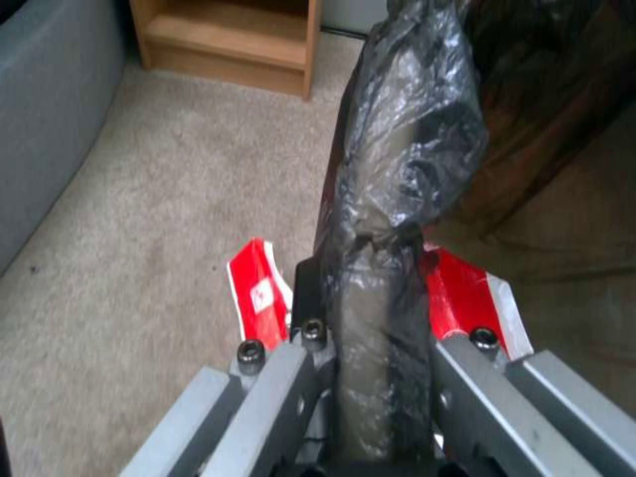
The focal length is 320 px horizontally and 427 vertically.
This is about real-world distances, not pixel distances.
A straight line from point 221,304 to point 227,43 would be 489 millimeters long.
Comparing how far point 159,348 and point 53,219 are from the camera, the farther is point 53,219.
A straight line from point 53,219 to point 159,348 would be 252 millimeters long.
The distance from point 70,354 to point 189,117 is 422 millimeters.
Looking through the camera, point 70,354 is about 407 millimeters away.
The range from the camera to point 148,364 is 424 millimeters.
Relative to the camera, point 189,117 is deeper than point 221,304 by 208 millimeters.
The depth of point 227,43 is 746 millimeters.
